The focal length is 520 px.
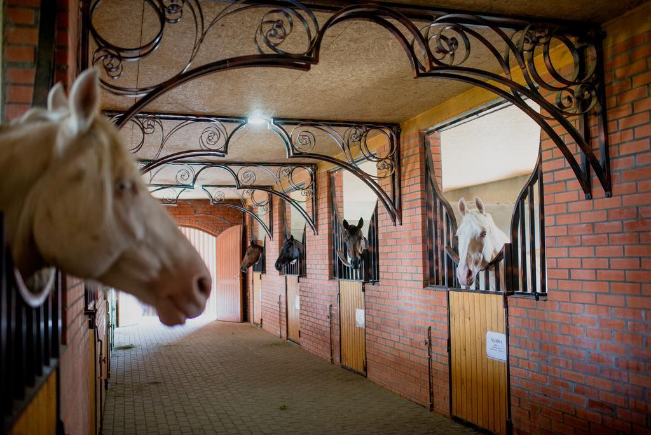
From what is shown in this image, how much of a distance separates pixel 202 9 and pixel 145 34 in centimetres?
52

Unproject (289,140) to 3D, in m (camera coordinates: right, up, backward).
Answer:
(-0.38, 0.80, -5.40)

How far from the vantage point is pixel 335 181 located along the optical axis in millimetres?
8086

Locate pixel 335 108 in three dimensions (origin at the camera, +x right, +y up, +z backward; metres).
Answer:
(0.11, 1.14, -5.40)

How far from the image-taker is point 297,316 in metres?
9.49

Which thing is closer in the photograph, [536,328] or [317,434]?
[536,328]

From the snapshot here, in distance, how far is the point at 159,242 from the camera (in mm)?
1282

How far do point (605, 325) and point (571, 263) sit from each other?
0.45 m

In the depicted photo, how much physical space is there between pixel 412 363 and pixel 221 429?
208cm

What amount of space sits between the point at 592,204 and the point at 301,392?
408 centimetres

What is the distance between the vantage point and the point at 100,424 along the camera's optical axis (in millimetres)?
4793

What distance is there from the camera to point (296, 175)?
32.6 ft

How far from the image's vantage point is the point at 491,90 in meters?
3.32

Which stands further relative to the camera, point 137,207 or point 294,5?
point 294,5

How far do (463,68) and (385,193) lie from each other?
272 cm

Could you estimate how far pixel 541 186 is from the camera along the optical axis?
3.85 metres

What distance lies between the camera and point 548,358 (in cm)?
376

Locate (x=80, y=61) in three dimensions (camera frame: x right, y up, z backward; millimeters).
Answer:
(-1279, 813, -2695)

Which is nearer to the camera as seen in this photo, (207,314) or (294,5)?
(294,5)

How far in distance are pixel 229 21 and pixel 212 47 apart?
45 centimetres

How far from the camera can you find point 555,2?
3086 mm

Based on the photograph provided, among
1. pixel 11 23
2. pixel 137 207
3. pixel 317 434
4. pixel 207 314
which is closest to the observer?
pixel 137 207

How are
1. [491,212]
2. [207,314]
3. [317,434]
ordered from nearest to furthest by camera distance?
[317,434]
[491,212]
[207,314]
